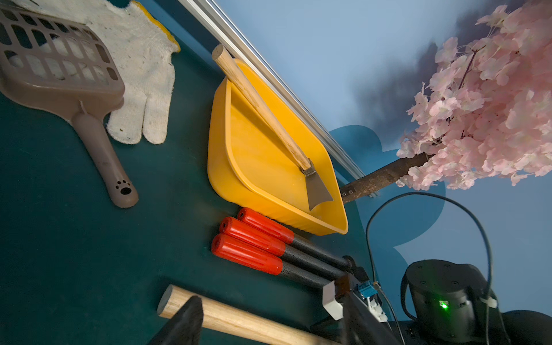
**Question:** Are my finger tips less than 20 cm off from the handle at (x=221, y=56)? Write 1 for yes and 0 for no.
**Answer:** 0

